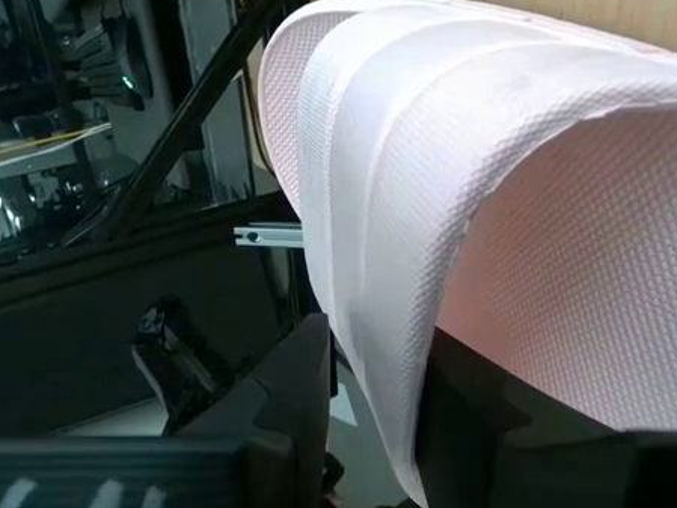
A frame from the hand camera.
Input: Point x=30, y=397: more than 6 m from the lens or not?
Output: no
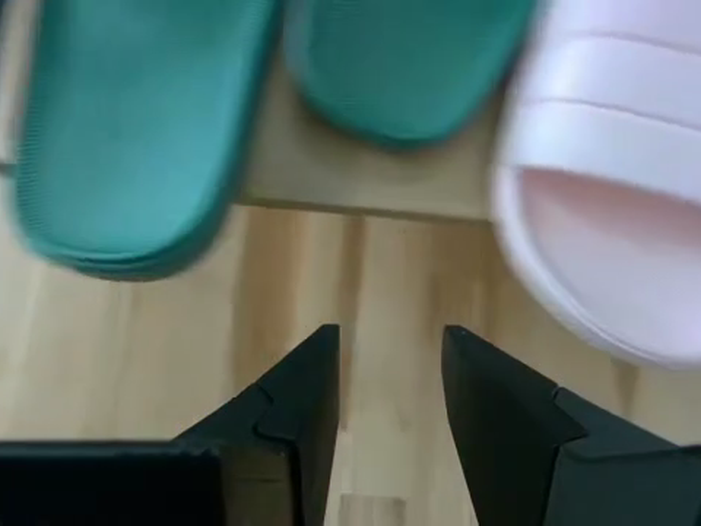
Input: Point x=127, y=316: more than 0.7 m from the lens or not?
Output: no
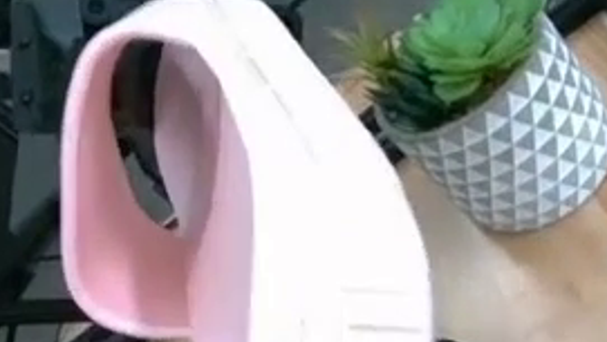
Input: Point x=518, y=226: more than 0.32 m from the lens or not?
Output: yes
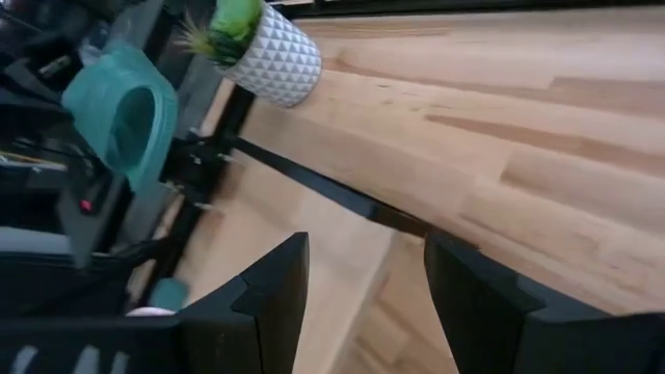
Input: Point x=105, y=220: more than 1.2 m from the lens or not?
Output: no
